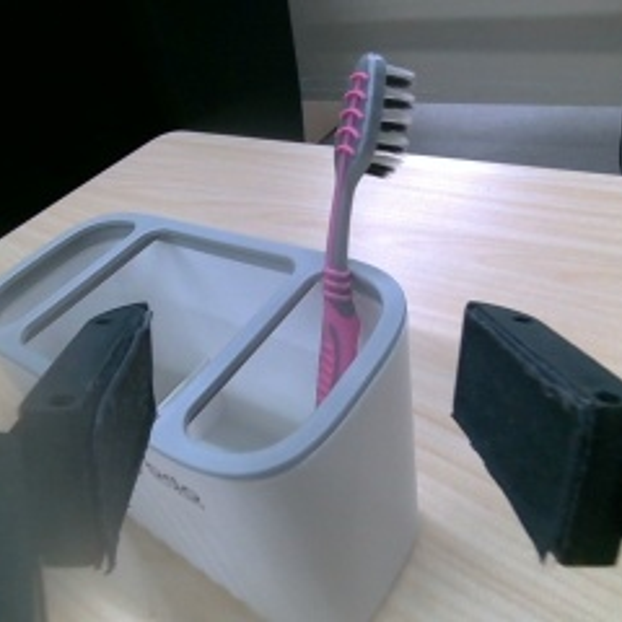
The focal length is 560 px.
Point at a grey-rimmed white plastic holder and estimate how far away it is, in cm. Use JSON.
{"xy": [317, 498], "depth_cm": 13.7}
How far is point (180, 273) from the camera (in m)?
0.23
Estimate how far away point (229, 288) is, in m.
0.21
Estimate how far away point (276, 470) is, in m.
0.12
